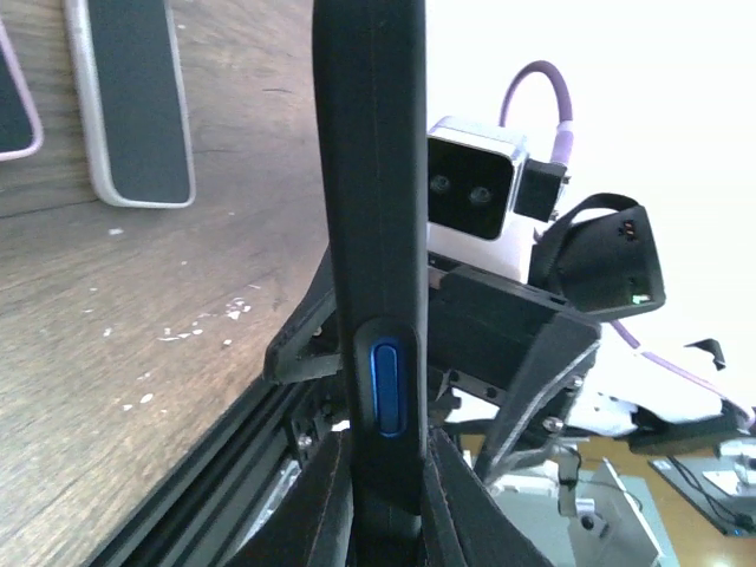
> Distance from the end of the fingers to the phone at pixel (x=124, y=47), please.
(1) 17.6 cm
(2) 29.8 cm
2
